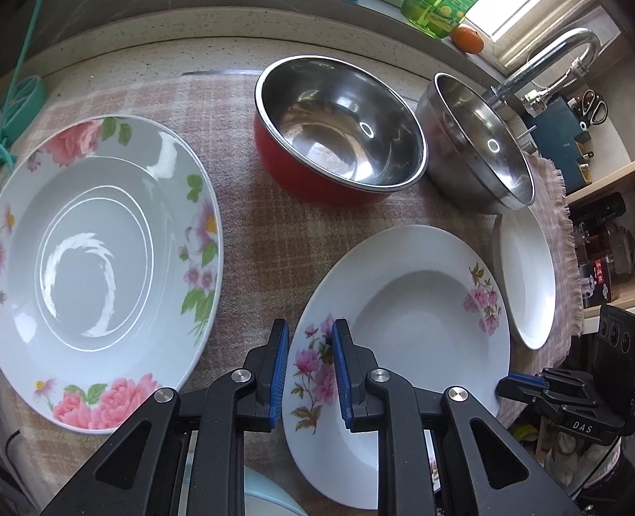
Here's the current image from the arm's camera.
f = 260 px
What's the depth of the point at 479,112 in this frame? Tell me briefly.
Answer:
Somewhere near 8.1 in.
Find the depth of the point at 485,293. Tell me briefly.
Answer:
6.9 in from the camera.
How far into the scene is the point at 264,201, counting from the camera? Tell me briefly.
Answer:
Estimated at 6.2 in.
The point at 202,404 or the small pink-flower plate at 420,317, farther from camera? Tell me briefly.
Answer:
That would be the small pink-flower plate at 420,317.
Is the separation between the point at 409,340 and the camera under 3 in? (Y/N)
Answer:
N.
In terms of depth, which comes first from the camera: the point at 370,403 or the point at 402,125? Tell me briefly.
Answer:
The point at 370,403.
